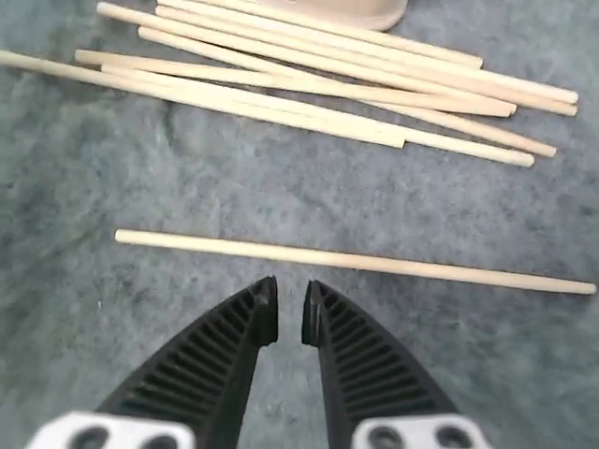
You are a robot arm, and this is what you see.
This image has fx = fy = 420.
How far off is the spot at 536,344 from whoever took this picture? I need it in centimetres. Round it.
16 centimetres.
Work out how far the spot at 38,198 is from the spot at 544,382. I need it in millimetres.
215 millimetres.
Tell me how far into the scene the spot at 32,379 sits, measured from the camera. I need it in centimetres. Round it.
16 centimetres.
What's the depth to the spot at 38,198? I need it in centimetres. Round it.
18 centimetres.
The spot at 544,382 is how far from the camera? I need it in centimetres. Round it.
16 centimetres.
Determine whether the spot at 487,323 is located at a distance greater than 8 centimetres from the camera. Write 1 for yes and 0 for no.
1
